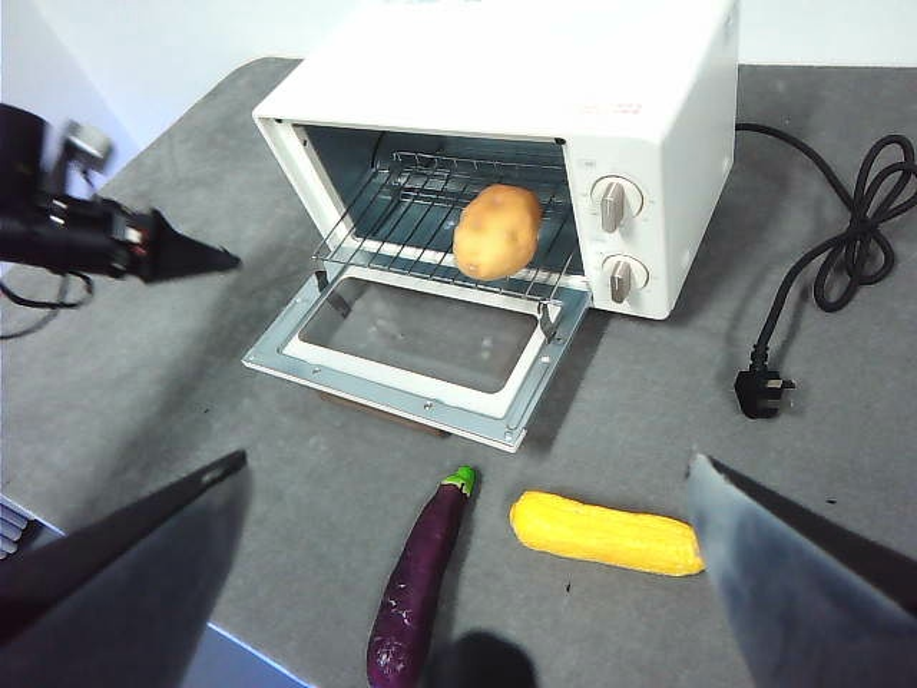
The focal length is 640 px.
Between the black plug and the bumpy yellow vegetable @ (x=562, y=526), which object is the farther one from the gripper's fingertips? The black plug.
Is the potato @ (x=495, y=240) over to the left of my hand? No.
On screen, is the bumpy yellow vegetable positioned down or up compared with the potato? Down.
